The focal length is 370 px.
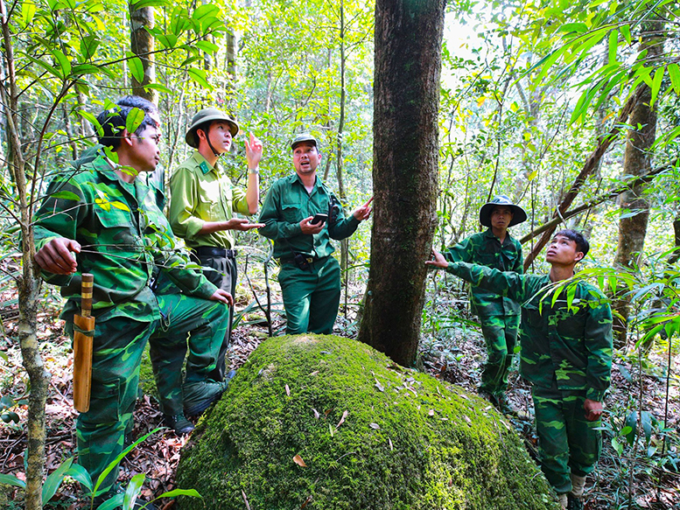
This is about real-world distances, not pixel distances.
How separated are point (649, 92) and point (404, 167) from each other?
5334 millimetres

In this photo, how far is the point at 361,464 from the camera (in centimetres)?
168

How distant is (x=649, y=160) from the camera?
566cm

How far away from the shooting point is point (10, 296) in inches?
189

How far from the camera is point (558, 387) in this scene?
301 centimetres

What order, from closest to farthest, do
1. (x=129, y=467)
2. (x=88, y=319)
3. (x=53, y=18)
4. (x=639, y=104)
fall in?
1. (x=53, y=18)
2. (x=88, y=319)
3. (x=129, y=467)
4. (x=639, y=104)

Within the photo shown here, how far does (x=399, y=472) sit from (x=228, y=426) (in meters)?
0.95

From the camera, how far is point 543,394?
10.1 feet

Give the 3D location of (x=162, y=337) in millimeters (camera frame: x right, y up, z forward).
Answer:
(-1357, -631, 2840)

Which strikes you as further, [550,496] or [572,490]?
[572,490]

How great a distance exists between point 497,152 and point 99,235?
527 centimetres

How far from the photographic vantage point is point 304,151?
385 centimetres

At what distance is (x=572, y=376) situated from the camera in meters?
2.96

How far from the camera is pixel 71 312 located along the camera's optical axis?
2.13 m

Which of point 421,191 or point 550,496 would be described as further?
point 421,191

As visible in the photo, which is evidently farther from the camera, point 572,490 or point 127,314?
point 572,490

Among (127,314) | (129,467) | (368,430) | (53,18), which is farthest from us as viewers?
(129,467)

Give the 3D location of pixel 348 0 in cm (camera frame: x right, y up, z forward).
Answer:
(18, 487, 698)

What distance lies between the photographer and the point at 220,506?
5.68 feet

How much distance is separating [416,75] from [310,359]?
2.10m

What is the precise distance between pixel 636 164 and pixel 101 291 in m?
7.33

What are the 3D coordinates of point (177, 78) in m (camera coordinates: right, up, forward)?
(-2.82, 3.07, 6.43)

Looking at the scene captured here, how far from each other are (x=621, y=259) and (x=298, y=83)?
997cm
